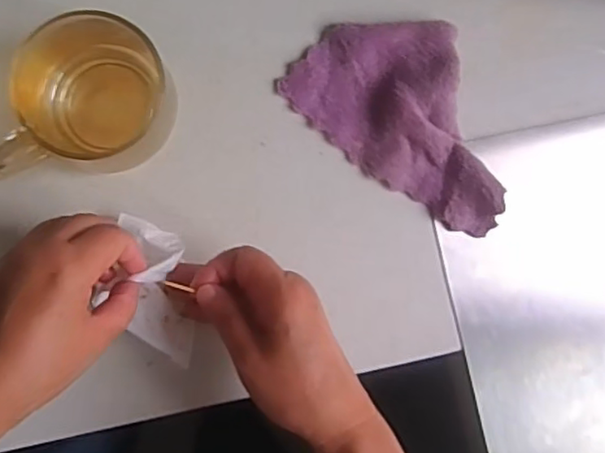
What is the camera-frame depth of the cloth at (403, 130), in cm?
43.3
